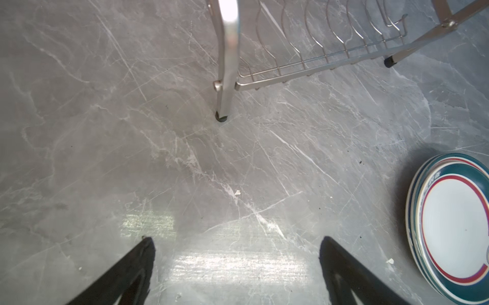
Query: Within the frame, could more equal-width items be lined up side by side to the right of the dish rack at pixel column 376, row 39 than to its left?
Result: no
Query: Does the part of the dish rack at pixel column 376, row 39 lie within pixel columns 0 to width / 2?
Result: no
